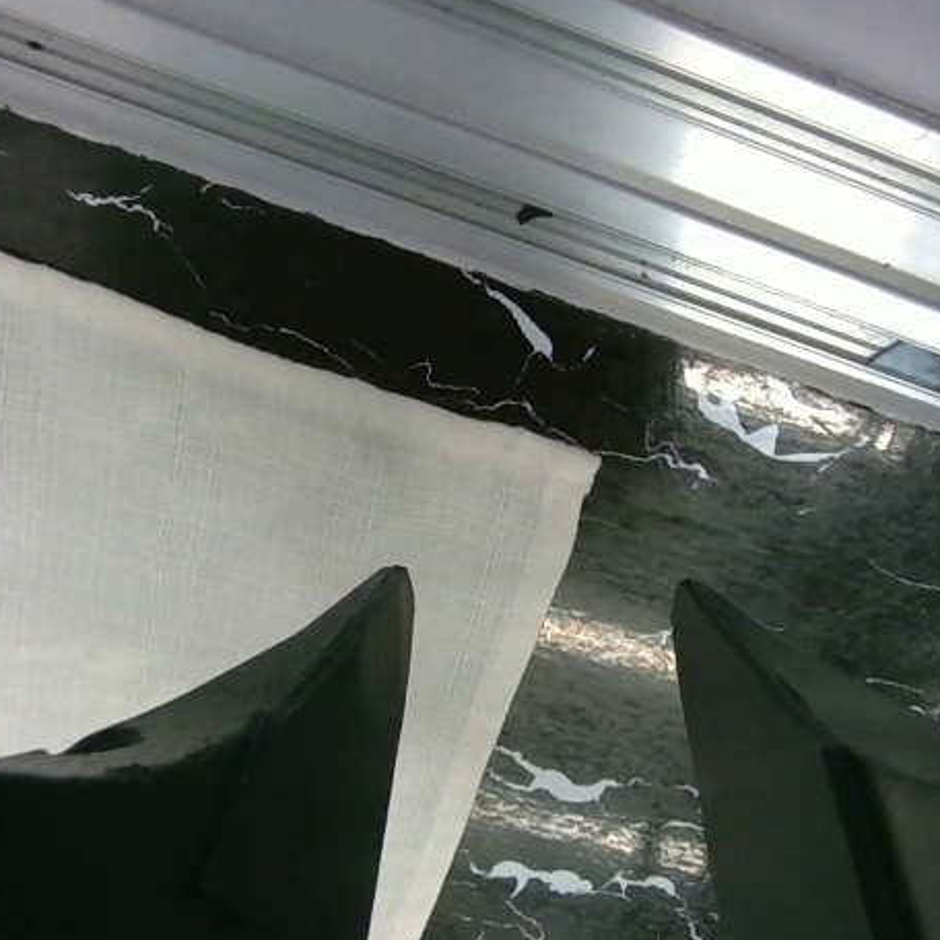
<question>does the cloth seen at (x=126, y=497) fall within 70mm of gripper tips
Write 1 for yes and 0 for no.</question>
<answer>0</answer>
